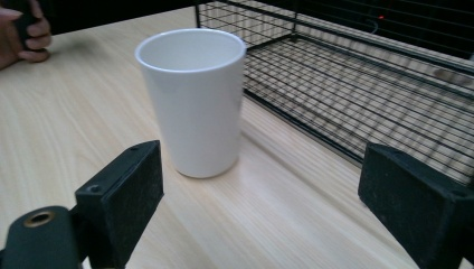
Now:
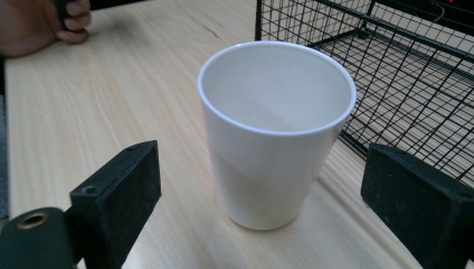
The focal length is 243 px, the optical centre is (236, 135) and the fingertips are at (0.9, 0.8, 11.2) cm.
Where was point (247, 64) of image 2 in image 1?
[178, 47]
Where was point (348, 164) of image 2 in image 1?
[276, 128]
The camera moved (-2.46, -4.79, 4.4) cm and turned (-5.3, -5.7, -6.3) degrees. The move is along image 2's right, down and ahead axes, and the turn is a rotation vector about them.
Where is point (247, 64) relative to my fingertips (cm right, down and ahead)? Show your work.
Same point in image 1: (178, 47)
Lens distortion: small
Corrected for the turn = (178, 47) rotated by (5.3, 5.7, 6.3) degrees = (213, 18)
Shift in y = 18 - 64 = -46 px
Pixels from centre = 18 - 135 = -117 px
Depth = (focal length · move down - pixels from centre · move ahead) / shift = (243 · (-4.79) - (-117) · 4.4) / (-46) = (-1163.97 - (-514.8)) / (-46) = -649.17 / (-46) = 14.1 cm
Right of the camera = (x - centre x) · depth / focal length = (247 - 236) · 14.1 / 243 = 0.6 cm
Down from the camera = (y - centre y) · depth / focal length = (64 - 135) · 14.1 / 243 = -4.1 cm
Offset = (right, down, depth) - fingertips = (0.6, -4.1, 14.1) - (0.9, 0.8, 11.2) = (-0.3, -4.9, 2.9) cm
Between the fingers? no
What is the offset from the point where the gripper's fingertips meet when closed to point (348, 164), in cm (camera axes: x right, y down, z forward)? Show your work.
Same point in image 1: (276, 128)
Lens distortion: small
Corrected for the turn = (276, 128) rotated by (5.3, 5.7, 6.3) degrees = (303, 111)
Shift in y = 111 - 164 = -53 px
Pixels from centre = 111 - 135 = -24 px
Depth = (focal length · move down - pixels from centre · move ahead) / shift = (243 · (-4.79) - (-24) · 4.4) / (-53) = (-1163.97 - (-105.6)) / (-53) = -1058.37 / (-53) = 20.0 cm
Right of the camera = (x - centre x) · depth / focal length = (348 - 236) · 20.0 / 243 = 9.2 cm
Down from the camera = (y - centre y) · depth / focal length = (164 - 135) · 20.0 / 243 = 2.4 cm
Offset = (right, down, depth) - fingertips = (9.2, 2.4, 20.0) - (0.9, 0.8, 11.2) = (8.3, 1.6, 8.8) cm
Between the fingers? no
